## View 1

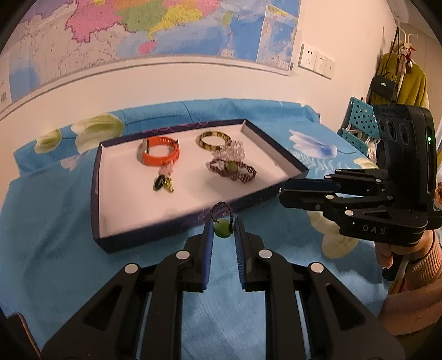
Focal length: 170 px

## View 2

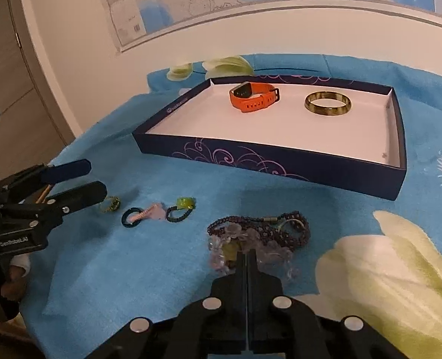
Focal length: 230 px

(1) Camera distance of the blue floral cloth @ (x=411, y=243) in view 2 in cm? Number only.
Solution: 10.9
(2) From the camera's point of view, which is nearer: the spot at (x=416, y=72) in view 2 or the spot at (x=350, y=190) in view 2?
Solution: spot at (x=350, y=190) in view 2
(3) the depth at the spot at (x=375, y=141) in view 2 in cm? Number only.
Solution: 19.5
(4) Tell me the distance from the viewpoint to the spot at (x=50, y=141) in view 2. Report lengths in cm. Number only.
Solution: 103.9
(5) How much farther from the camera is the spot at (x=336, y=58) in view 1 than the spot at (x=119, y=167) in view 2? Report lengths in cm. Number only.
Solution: 17.4
